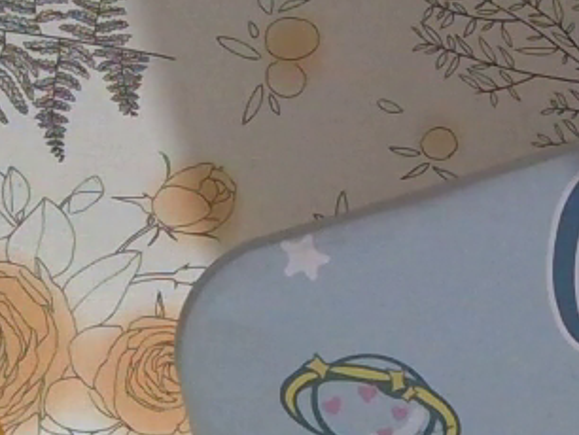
Query: Is the point at column 523, row 34 set back farther from the camera than the point at column 373, row 333? Yes or no?
Result: Yes.
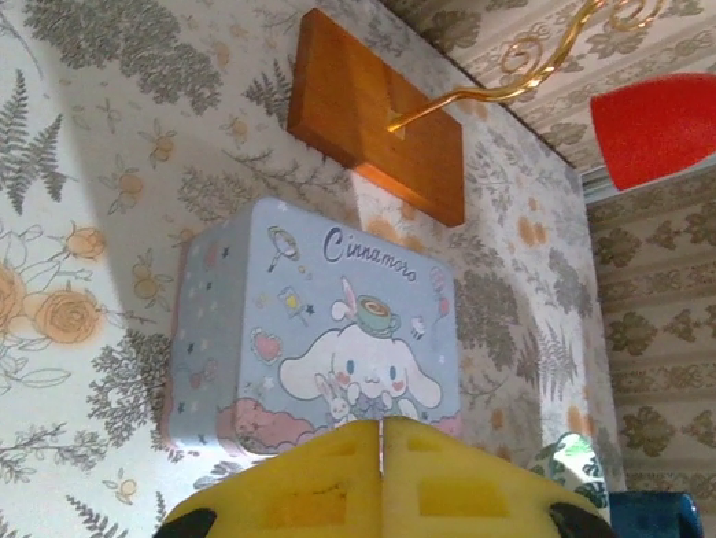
Query: Is the point at column 290, row 253 set back farther from the camera than the point at column 547, row 202? Yes or no?
Result: No.
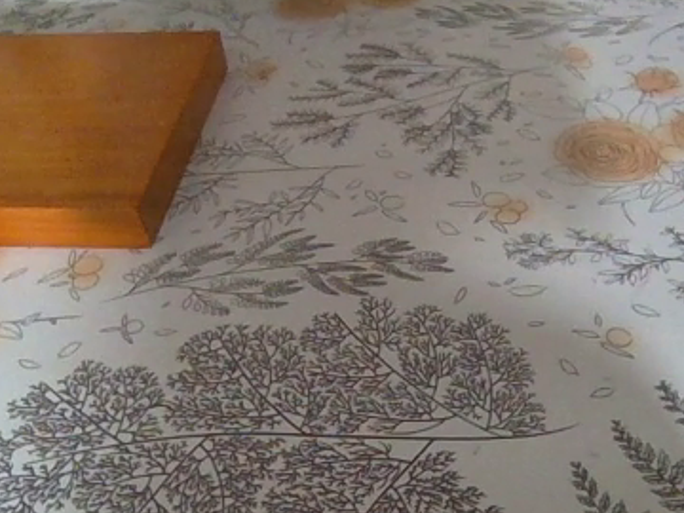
Query: Is the point at column 504, row 19 set back farther from the camera than the point at column 282, row 367? Yes or no?
Result: Yes.
